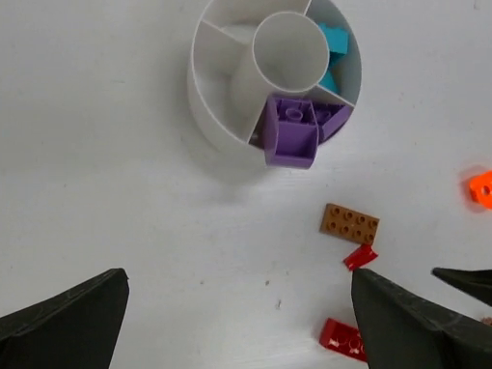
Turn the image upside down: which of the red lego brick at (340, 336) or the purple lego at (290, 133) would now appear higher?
the red lego brick

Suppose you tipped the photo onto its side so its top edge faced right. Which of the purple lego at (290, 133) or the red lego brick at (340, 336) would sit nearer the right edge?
the purple lego

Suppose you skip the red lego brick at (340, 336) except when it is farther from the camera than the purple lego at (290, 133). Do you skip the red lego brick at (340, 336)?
no

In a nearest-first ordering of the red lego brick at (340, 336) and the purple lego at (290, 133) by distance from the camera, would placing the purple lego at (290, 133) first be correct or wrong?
correct

